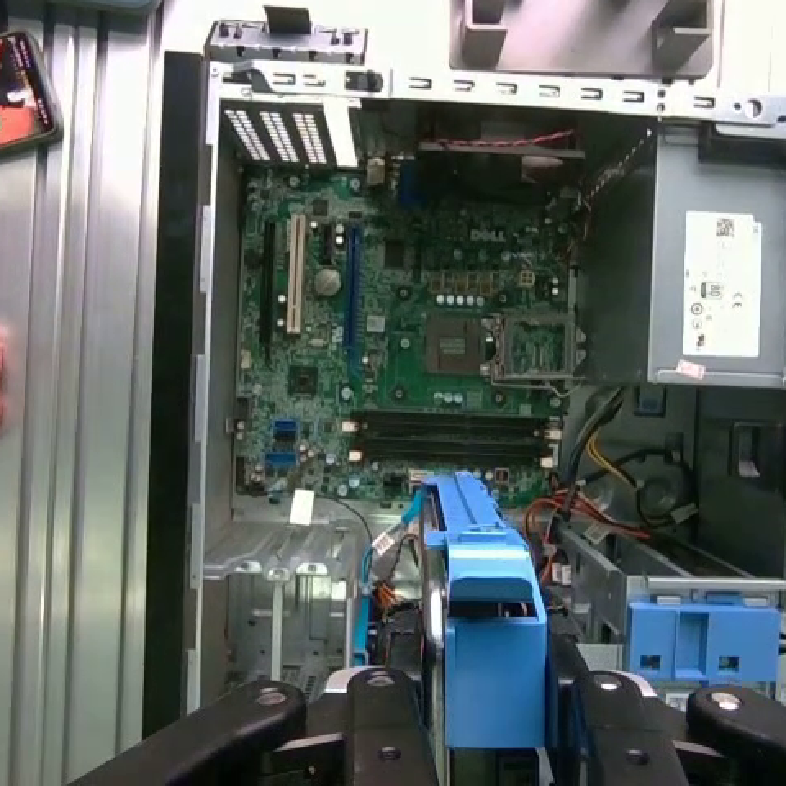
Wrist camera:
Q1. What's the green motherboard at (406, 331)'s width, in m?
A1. around 0.248m

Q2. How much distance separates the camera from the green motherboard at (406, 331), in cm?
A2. around 48.5cm

